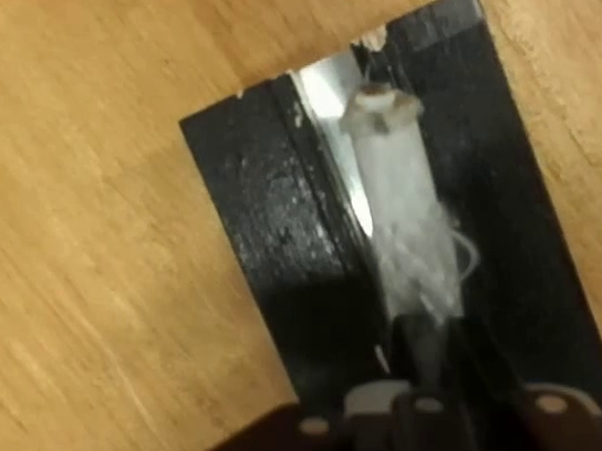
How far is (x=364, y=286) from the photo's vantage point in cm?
18.1

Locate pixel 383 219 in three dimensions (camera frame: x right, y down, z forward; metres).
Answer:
(0.018, -0.001, 0.174)

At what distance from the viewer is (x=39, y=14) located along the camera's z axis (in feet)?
0.761

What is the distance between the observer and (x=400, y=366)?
0.153 metres

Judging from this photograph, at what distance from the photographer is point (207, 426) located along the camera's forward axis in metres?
0.243

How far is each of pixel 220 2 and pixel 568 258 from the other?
0.118 m

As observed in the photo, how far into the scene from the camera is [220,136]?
0.584ft

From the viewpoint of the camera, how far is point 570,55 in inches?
9.01

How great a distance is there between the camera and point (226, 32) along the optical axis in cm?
23.1

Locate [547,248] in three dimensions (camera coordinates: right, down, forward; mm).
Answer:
(54, 5, 178)

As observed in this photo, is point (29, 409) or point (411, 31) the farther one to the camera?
point (29, 409)

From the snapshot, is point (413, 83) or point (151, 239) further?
point (151, 239)

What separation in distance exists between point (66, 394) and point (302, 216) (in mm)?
110

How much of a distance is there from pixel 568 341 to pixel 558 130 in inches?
2.88

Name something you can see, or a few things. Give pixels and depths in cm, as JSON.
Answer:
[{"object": "board", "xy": [284, 226], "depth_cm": 18.0}]

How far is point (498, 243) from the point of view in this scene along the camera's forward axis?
17.9 cm

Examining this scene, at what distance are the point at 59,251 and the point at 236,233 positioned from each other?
8.2 centimetres
